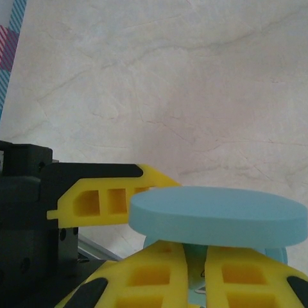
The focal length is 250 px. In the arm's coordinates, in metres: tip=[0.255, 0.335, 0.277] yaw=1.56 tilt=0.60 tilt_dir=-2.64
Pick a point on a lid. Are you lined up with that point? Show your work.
Lid: pixel (217, 215)
Where the gripper would land if it went straight down: (257, 190)
Error right in the image ≈ 0.014 m (as if seen from straight overhead; perspective puts the point's pixel left of the landing spot)
Error up in the image ≈ 0.017 m (as if seen from straight overhead; perspective puts the point's pixel below the landing spot)
Image right, in the arm's axes = (cos(yaw), sin(yaw)) = (cos(1.56), sin(1.56)) = (0.011, 1.000)
Image up, in the arm's axes = (-sin(yaw), cos(yaw)) = (-1.000, 0.011)
Move = error right · image right + error up · image up = 0.014 · (0.011, 1.000) + 0.017 · (-1.000, 0.011) = (-0.017, 0.014) m
Target = tip + move = (0.255, 0.335) + (-0.017, 0.014) = (0.238, 0.349) m
Length of the move = √((-0.017)² + 0.014²) = 0.022 m
Lined up (within 0.02 m)? 0.022 ≥ 0.02, so no
